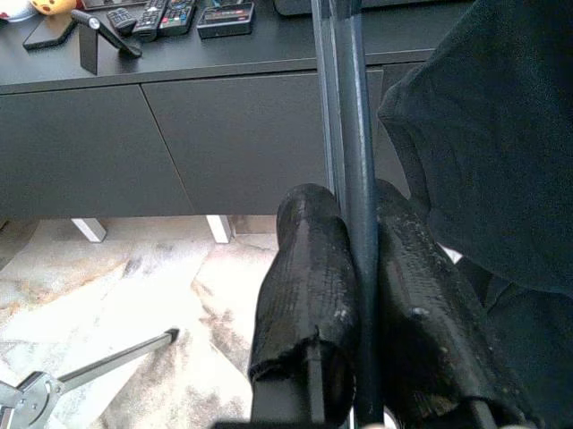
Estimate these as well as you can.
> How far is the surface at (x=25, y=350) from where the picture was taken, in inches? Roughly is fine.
about 35 in
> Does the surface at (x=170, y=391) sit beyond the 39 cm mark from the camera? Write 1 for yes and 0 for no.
1
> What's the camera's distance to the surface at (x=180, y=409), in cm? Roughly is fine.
about 75 cm
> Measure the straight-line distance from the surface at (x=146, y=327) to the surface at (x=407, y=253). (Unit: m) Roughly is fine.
about 0.94 m
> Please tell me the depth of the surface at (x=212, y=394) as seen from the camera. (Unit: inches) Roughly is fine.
about 30 in
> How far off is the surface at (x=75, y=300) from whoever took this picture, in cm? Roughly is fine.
about 96 cm
